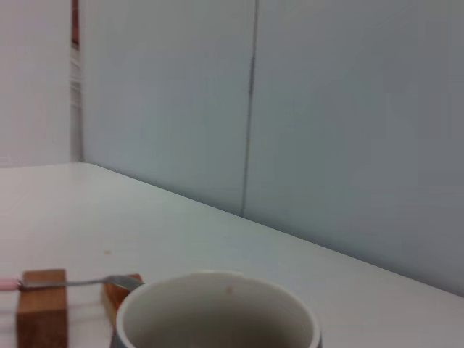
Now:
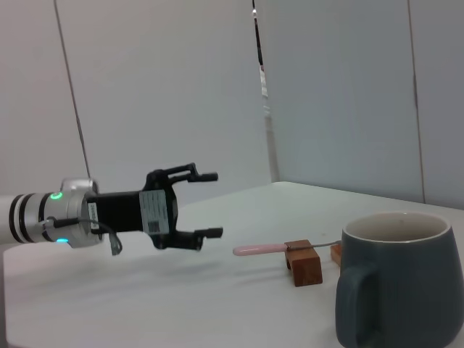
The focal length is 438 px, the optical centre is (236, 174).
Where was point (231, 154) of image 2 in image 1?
[14, 117]
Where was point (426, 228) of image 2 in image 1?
[232, 296]
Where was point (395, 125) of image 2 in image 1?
[224, 117]
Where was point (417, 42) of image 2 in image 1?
[263, 18]
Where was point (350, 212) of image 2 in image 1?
[155, 217]
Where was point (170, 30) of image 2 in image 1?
out of view
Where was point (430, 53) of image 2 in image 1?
[275, 35]
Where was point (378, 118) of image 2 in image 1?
[207, 105]
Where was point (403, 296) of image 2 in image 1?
out of view
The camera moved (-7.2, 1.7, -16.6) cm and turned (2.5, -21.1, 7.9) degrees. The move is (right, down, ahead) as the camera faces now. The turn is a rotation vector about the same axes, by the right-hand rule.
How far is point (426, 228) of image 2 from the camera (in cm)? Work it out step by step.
In image 1: (232, 296)
Lens distortion: small
Without the rotation = (232, 296) rotated by (-2.5, 21.1, -7.9) degrees = (422, 315)
Shift in y = 315 − 228 = 87 px
Pixels from centre = 315 − 174 = 141 px
Depth = (focal length × move down − pixels from centre × move ahead) / shift = (438 × 1.7 − 141 × (-16.6)) / 87 = (744.6 − (-2340.6)) / 87 = 3085.2 / 87 = 35.5 cm
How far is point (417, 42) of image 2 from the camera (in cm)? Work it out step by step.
In image 1: (263, 18)
Lens distortion: small
Without the rotation = (263, 18) rotated by (-2.5, 21.1, -7.9) degrees = (411, 13)
Shift in y = 13 − 42 = -29 px
Pixels from centre = 13 − 174 = -161 px
Depth = (focal length × move down − pixels from centre × move ahead) / shift = (438 × 1.7 − (-161) × (-16.6)) / (-29) = (744.6 − 2672.6) / (-29) = -1928 / (-29) = 66.5 cm
